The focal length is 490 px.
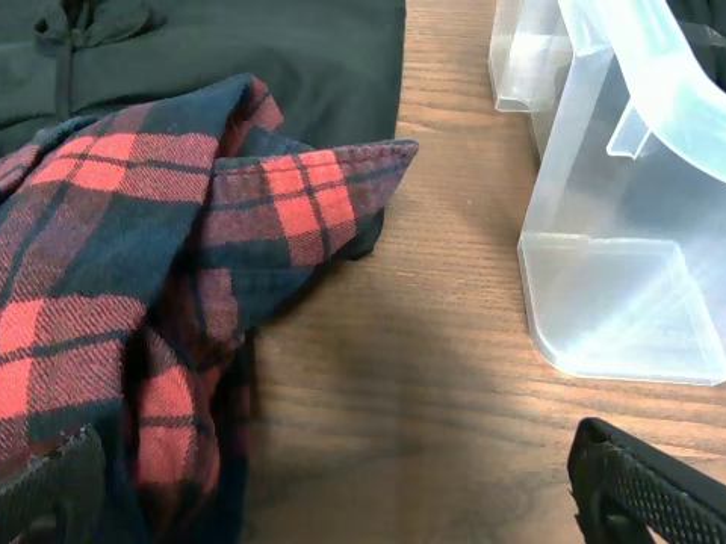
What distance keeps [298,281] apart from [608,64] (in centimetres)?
12.9

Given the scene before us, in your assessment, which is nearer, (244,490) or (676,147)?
(676,147)

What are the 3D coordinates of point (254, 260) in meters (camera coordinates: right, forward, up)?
(-0.038, 0.169, 0.004)

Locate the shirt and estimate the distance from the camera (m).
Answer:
(37,302), 0.112 m

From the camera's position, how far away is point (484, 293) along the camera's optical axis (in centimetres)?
23.4

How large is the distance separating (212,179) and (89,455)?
0.318 ft

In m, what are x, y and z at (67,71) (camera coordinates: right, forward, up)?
(-0.146, 0.231, 0.099)

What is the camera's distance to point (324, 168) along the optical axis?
171mm

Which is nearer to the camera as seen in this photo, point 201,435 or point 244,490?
point 201,435

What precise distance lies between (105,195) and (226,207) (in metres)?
0.037

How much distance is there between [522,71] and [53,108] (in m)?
0.252

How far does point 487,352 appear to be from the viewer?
218 millimetres

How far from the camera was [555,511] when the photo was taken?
0.602 ft

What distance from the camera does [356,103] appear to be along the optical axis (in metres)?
0.244

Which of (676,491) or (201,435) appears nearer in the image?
(676,491)

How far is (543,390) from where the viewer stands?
209 millimetres

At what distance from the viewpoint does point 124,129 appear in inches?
6.46

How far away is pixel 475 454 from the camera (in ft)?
0.634
